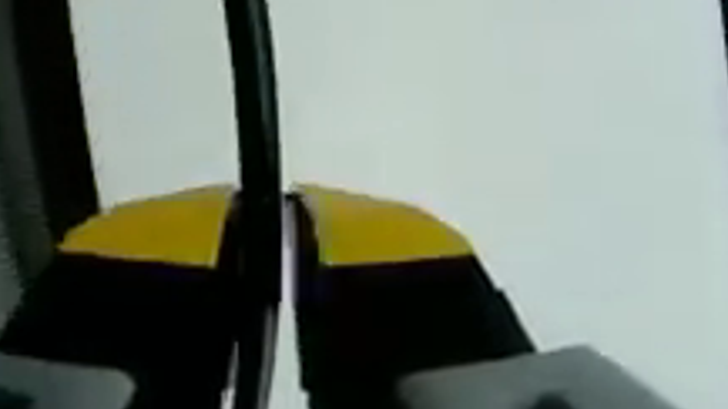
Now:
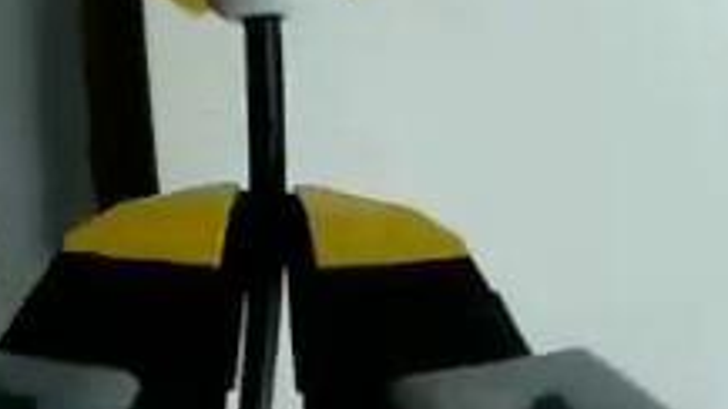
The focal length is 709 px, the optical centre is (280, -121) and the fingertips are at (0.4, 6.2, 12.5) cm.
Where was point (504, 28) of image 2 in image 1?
out of view
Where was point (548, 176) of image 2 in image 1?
[488, 66]
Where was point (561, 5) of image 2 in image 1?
out of view
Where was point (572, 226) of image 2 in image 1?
[514, 124]
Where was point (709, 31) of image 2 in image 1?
out of view
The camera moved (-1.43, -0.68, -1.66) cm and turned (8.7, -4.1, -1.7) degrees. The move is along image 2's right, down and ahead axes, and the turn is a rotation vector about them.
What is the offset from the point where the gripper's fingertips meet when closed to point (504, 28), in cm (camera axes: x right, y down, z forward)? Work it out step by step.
In image 1: out of view, so can't triangulate
Depth ≈ 24.0 cm
Right of the camera ≈ 8.0 cm
Down from the camera ≈ 5.3 cm
Offset = (right, down, depth) − fingertips = (8.0, 5.3, 24.0) − (0.4, 6.2, 12.5) = (7.6, -0.9, 11.5) cm
If I closed now, would that point be between the fingertips? no
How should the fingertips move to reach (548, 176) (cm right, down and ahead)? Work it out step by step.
In image 1: (488, 66)
Lens distortion: too large to triangulate
Depth ≈ 21.5 cm
Right of the camera ≈ 9.2 cm
Down from the camera ≈ 10.1 cm
Offset = (right, down, depth) − fingertips = (9.2, 10.1, 21.5) − (0.4, 6.2, 12.5) = (8.8, 3.9, 9.0) cm
If I closed now, would that point be between the fingertips? no
